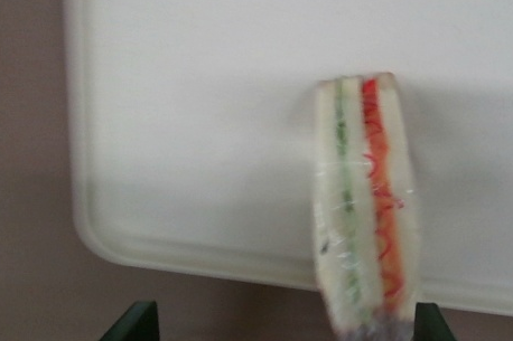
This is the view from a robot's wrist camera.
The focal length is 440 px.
**Tool tip moves 10 cm along its heading. Still short of the sandwich afterwards? Answer yes or no.**
No.

**Tool tip moves 17 cm along its heading. Still short of the cream tray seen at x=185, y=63 afterwards? Answer yes or no.**
No.

**In the gripper frame, how far must I translate up or down so I'm aligned with the sandwich, in cm?**
2.3 up

**The sandwich sits on which side of the fingers, left or right?**
right

**What's the image-vertical offset of the cream tray from the gripper's line in the wrist camera, in cm?**
9.9 up

**Lateral offset direction of the cream tray relative to the TCP: left or right?**
left

